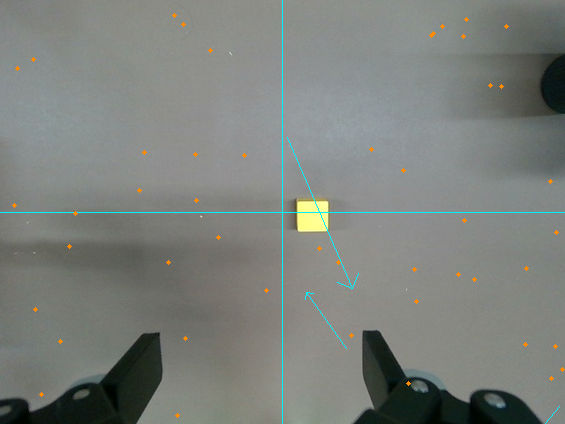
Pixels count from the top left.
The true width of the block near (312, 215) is 55 millimeters.
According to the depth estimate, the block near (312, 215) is 551 millimeters from the camera.
